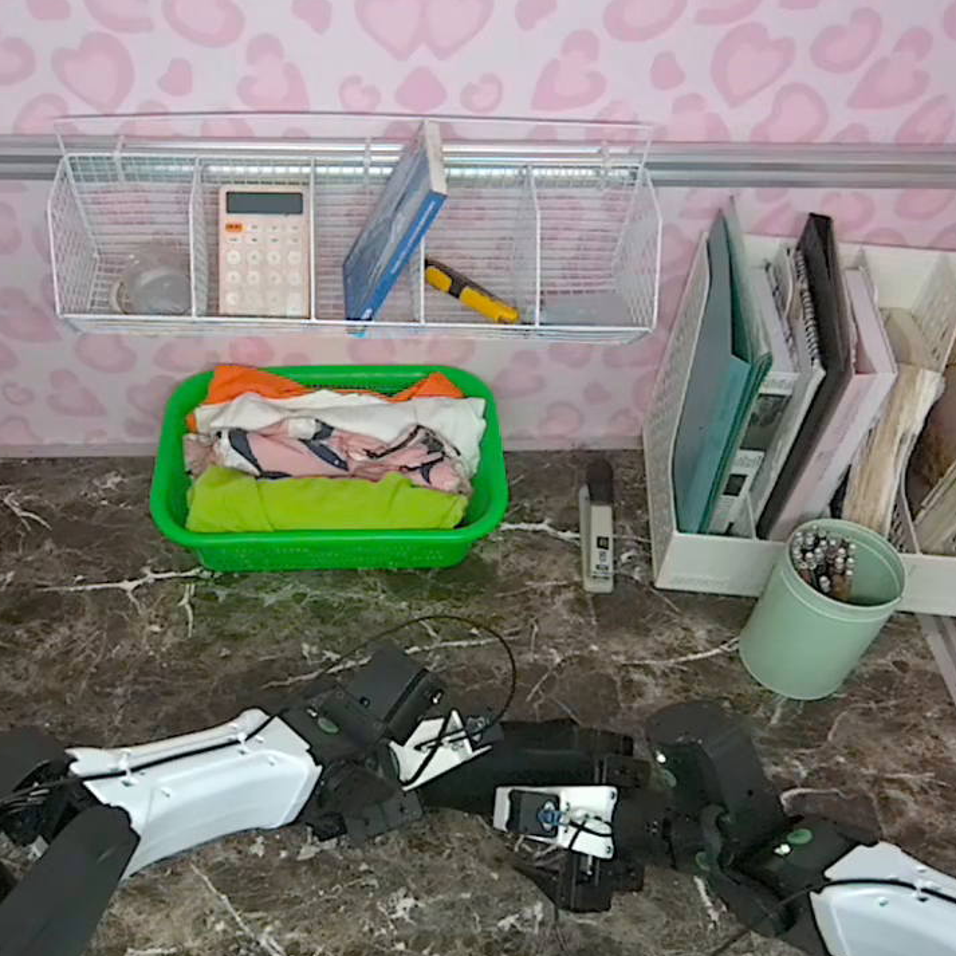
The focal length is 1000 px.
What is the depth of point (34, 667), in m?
1.038
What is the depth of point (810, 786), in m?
0.949
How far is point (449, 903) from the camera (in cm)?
88.0
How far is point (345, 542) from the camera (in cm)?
105.9
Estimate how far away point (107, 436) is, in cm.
126.4
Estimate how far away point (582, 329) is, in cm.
98.8
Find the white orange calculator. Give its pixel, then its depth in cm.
(264, 231), 96.4 cm
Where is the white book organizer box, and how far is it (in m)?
(797, 384), 0.939 m
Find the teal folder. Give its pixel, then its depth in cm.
(727, 381), 88.6 cm
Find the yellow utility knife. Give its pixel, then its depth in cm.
(441, 278), 99.9 cm
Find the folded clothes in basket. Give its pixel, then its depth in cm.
(268, 451), 107.2 cm
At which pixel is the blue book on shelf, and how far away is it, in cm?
(382, 259), 91.8 cm
